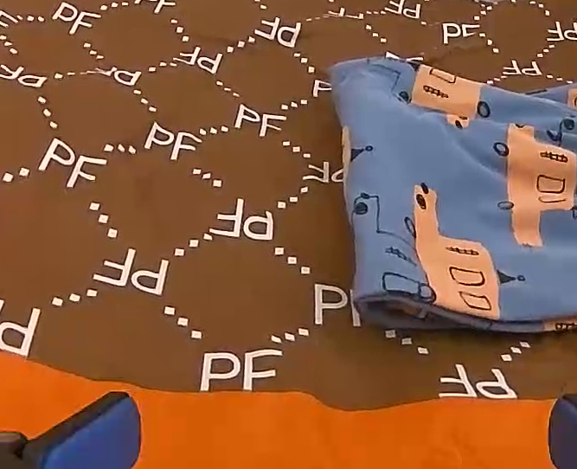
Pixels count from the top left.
Prompt: Please tell me the depth of the spot at (116,324) as seen from the camera. Use cm.
Response: approximately 26.7 centimeters

Prompt: Distance between the spot at (9,336) and the brown PF-patterned cloth at pixel (36,163) please
Use cm.
Response: approximately 10.3 centimeters

Prompt: From where the camera stands, is the brown PF-patterned cloth at pixel (36,163) or the spot at (9,336) closer?
Response: the spot at (9,336)

